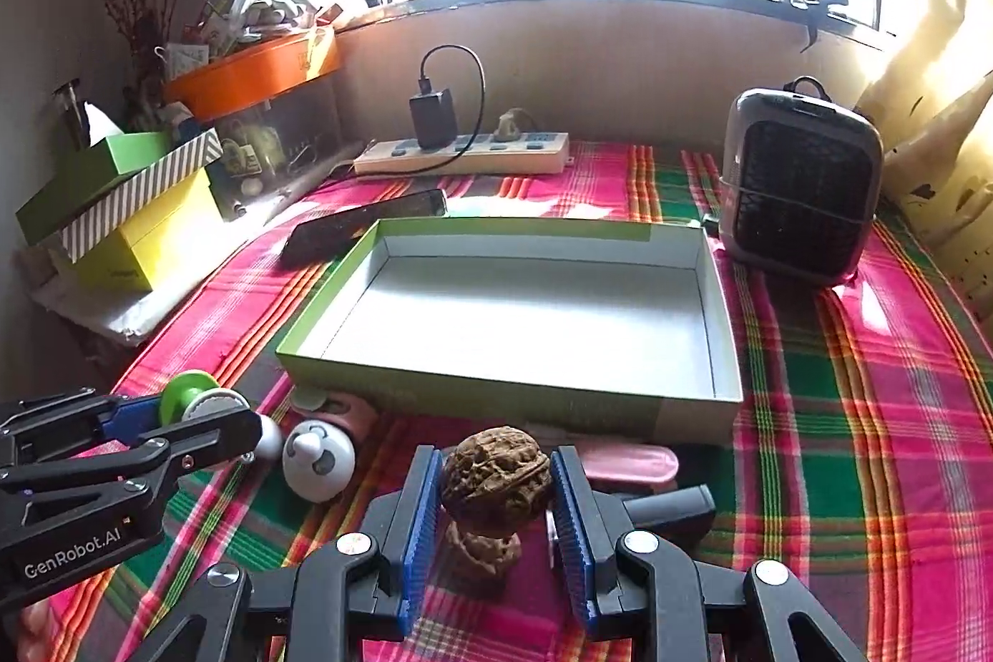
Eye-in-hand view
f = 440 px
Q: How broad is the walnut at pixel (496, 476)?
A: 1.1 inches
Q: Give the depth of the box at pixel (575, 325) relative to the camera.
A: 10.3 inches
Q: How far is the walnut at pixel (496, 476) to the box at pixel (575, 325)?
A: 6.7 inches
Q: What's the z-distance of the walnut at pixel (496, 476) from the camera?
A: 4.1 inches
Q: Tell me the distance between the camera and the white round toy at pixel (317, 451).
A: 7.6 inches
